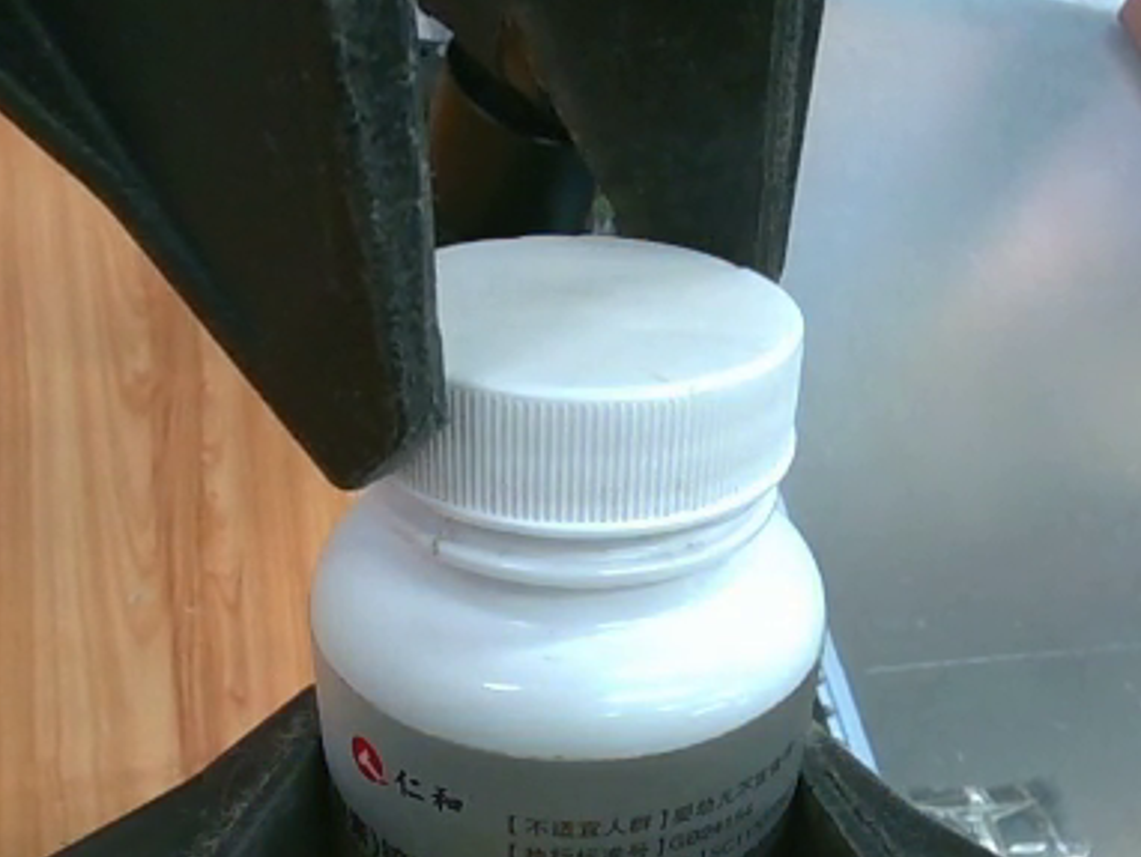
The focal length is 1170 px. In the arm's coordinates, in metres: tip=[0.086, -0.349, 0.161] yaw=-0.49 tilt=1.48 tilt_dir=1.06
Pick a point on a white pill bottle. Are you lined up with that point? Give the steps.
White pill bottle: at (566, 613)
Spot straight below the gripper: (562, 726)
Gap right in the image: about -0.014 m
Gap up in the image: about -0.019 m, after correcting for the viewing angle (in raw pixels, the point is above the landing spot)
Image right, in the arm's axes = (cos(yaw), sin(yaw)) = (cos(-0.49), sin(-0.49)) = (0.882, -0.471)
Image up, in the arm's axes = (-sin(yaw), cos(yaw)) = (0.471, 0.882)
Move = gap right * image right + gap up * image up = -0.014 * (0.882, -0.471) + (-0.019) * (0.471, 0.882) = (-0.021, -0.010) m
New position = tip + move = (0.086, -0.349) + (-0.021, -0.010) = (0.065, -0.359) m
Length of the move = sqrt((-0.021)^2 + (-0.010)^2) = 0.023 m
Lined up (within 0.02 m)? 0.023 >= 0.02, so no
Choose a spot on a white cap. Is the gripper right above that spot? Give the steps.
White cap: at (619, 374)
Spot straight below the gripper: (562, 726)
Gap right in the image: about -0.015 m, after correcting for the viewing angle (in raw pixels, the point is right of the landing spot)
Gap up in the image: about -0.009 m, after correcting for the viewing angle (in raw pixels, the point is above the landing spot)
Image right, in the arm's axes = (cos(yaw), sin(yaw)) = (cos(-0.49), sin(-0.49)) = (0.882, -0.471)
Image up, in the arm's axes = (-sin(yaw), cos(yaw)) = (0.471, 0.882)
Move = gap right * image right + gap up * image up = -0.015 * (0.882, -0.471) + (-0.009) * (0.471, 0.882) = (-0.017, -0.001) m
New position = tip + move = (0.086, -0.349) + (-0.017, -0.001) = (0.069, -0.350) m
Length of the move = sqrt((-0.017)^2 + (-0.001)^2) = 0.017 m
Lined up (within 0.02 m)? 0.017 < 0.02, so yes
